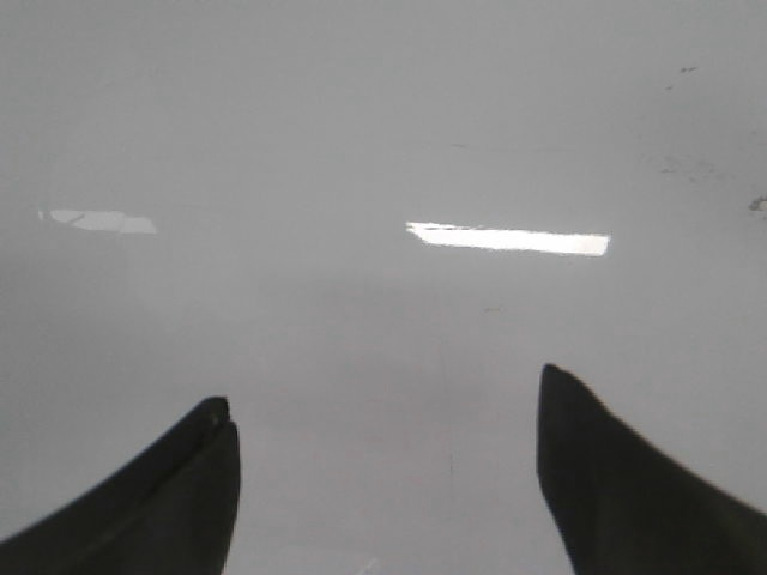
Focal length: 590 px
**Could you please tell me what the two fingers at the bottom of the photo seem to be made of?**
They seem to be made of a dark, matte material, possibly plastic or rubber.

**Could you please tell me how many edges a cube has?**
Twelve edges.

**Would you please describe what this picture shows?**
Two dark gripper fingers reach in from the bottom corners in front of a smooth, pale grey surface with bright reflections and a few small dark marks.

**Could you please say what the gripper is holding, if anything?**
The gripper doesn't appear to be holding anything, as there is nothing between its open fingers.

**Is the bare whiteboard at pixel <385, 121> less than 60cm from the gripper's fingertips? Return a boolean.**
true

